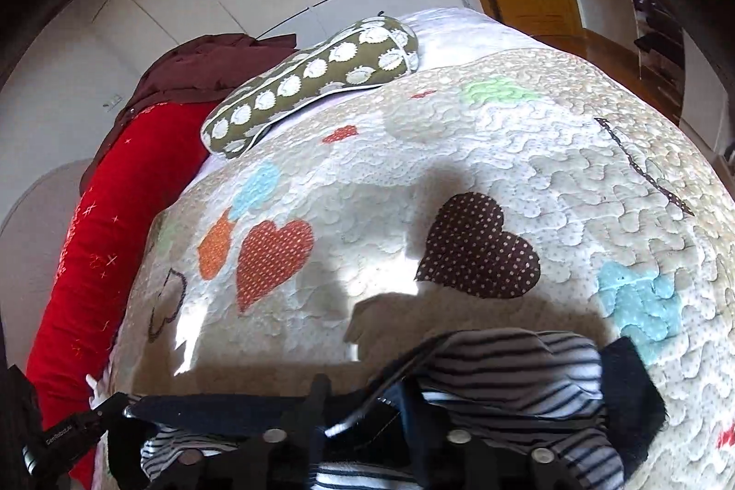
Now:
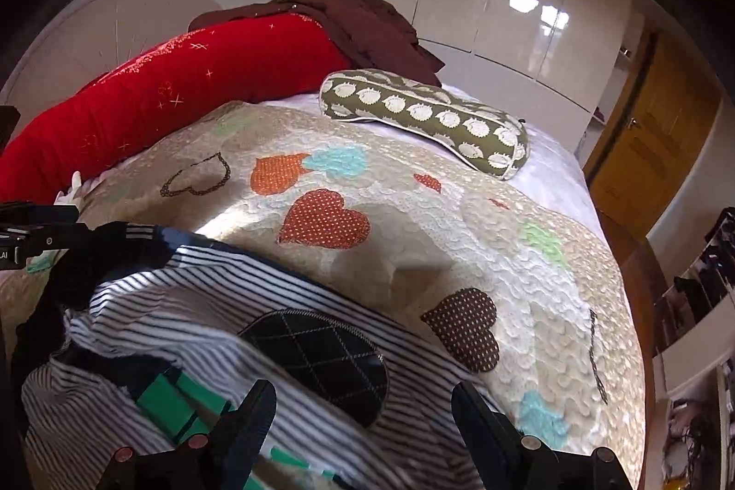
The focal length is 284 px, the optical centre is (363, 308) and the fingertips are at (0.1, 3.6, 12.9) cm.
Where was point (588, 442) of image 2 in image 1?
[704, 282]
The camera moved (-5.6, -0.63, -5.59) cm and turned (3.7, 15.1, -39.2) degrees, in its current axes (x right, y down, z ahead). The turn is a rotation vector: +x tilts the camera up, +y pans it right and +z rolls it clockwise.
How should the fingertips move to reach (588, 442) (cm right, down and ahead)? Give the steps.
Match in image 1: (704, 282)
Lens distortion: too large to triangulate
Depth ≈ 16.3 cm
Right of the camera ≈ 19.0 cm
Down from the camera ≈ 11.4 cm
From the fingertips = (right, down, depth) - fingertips = (19.0, 11.4, 16.3) - (0.1, 3.6, 12.9) = (18.9, 7.8, 3.4) cm
Between the fingers? no
